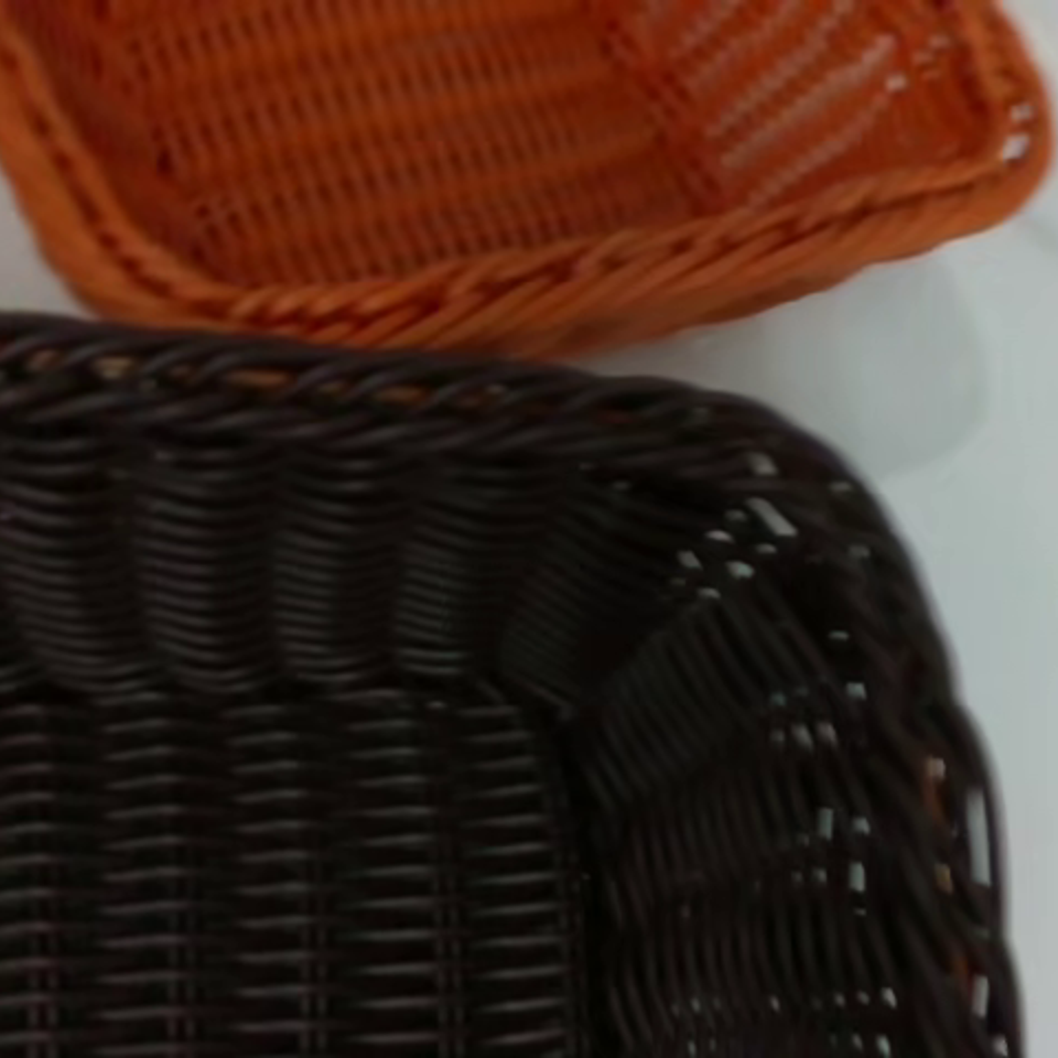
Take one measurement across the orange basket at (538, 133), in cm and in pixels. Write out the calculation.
Actual size ≈ 19.7 cm
Edge pixels: (7, 178), (1043, 178)
Size in the image = 1043 - 7 = 1036 px
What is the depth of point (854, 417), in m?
0.339
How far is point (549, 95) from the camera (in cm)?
33.3
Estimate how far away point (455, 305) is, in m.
0.229
